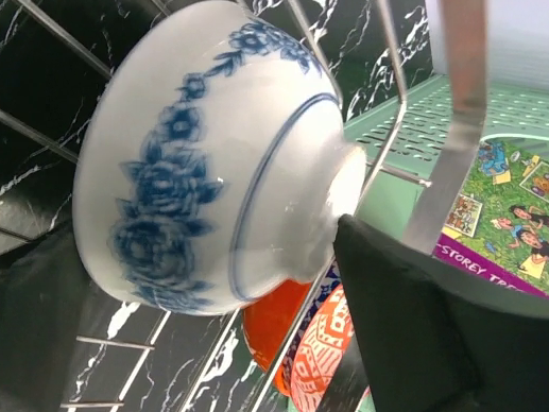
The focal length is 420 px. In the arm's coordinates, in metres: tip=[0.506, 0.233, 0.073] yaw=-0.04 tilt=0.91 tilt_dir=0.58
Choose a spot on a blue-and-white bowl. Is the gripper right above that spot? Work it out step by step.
Blue-and-white bowl: pixel (219, 173)
Spot straight below the gripper: (214, 222)
Gap right in the image ≈ -0.023 m
Gap up in the image ≈ 0.034 m
Image right, in the arm's axes = (cos(yaw), sin(yaw)) = (cos(-0.04), sin(-0.04)) = (0.999, -0.040)
Image up, in the arm's axes = (-sin(yaw), cos(yaw)) = (0.040, 0.999)
Move = gap right × image right + gap up × image up = -0.023 × (0.999, -0.040) + 0.034 × (0.040, 0.999) = (-0.022, 0.035) m
Target = tip + move = (0.506, 0.233) + (-0.022, 0.035) = (0.484, 0.268) m
Distance to move = √((-0.022)² + 0.035²) = 0.041 m
Lined up (within 0.02 m)? 0.041 ≥ 0.02, so no
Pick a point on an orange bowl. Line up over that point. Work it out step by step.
Orange bowl: pixel (323, 346)
Spot straight below the gripper: (214, 222)
Gap right in the image ≈ 0.072 m
Gap up in the image ≈ -0.106 m
Image right, in the arm's axes = (cos(yaw), sin(yaw)) = (cos(-0.04), sin(-0.04)) = (0.999, -0.040)
Image up, in the arm's axes = (-sin(yaw), cos(yaw)) = (0.040, 0.999)
Move = gap right × image right + gap up × image up = 0.072 × (0.999, -0.040) + (-0.106) × (0.040, 0.999) = (0.068, -0.109) m
Target = tip + move = (0.506, 0.233) + (0.068, -0.109) = (0.574, 0.124) m
Distance to move = √(0.068² + (-0.109)²) = 0.128 m
Lined up before moving (within 0.02 m)? 0.128 ≥ 0.02, so no
